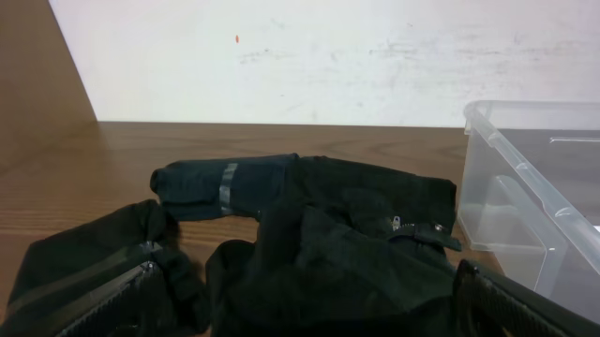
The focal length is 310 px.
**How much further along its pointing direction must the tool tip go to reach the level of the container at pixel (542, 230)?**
0.089 m.

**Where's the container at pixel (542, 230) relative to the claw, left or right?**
Right.

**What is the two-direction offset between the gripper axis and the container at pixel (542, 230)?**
0.158 m to the right, 0.051 m down.

